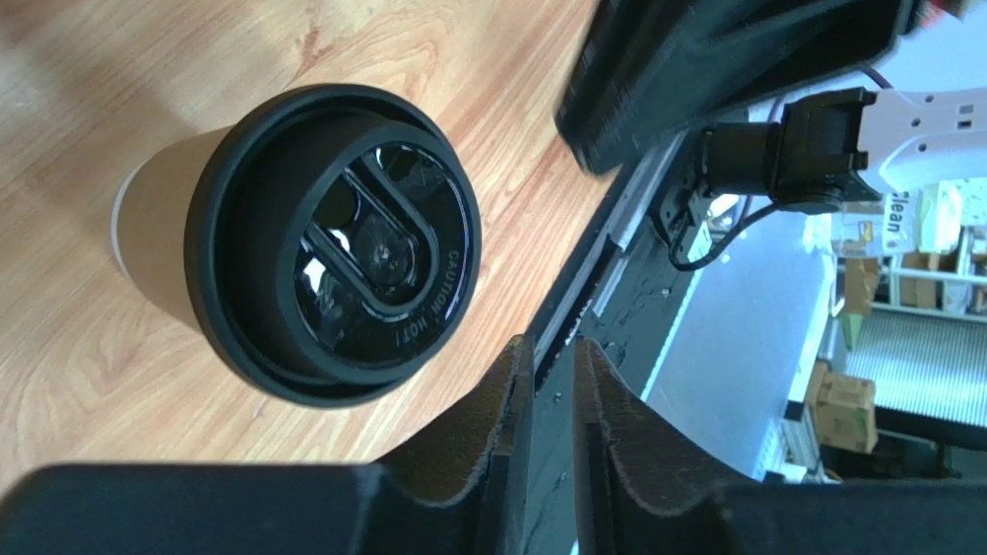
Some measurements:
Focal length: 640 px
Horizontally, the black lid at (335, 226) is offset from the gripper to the left.
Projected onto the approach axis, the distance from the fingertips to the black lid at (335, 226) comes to 29 millimetres.
